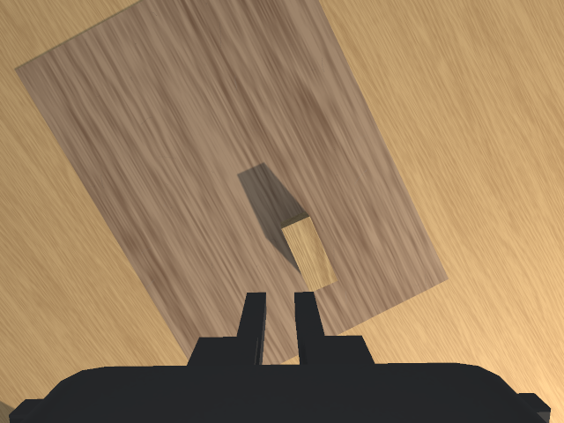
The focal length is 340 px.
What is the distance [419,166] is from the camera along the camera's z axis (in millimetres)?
383

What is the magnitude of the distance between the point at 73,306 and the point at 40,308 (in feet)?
0.124

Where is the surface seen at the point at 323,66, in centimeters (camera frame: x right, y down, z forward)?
(4.5, -15.5, 36.5)

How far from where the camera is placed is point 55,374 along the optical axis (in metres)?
0.399

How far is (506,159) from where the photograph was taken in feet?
1.262

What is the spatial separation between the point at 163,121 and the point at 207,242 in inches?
5.53

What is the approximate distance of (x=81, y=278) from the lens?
38.6 cm

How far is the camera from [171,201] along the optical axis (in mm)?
377

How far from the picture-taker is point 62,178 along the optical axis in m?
0.372

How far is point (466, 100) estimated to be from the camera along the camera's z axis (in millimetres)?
375

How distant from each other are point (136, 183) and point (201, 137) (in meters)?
0.088

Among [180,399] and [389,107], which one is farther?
[389,107]

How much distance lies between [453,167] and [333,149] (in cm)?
13.8

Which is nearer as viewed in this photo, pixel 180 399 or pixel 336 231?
pixel 180 399

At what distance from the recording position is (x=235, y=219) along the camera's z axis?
382 millimetres

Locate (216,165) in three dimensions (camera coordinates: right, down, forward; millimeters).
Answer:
(-72, -51, 374)

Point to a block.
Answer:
(308, 251)
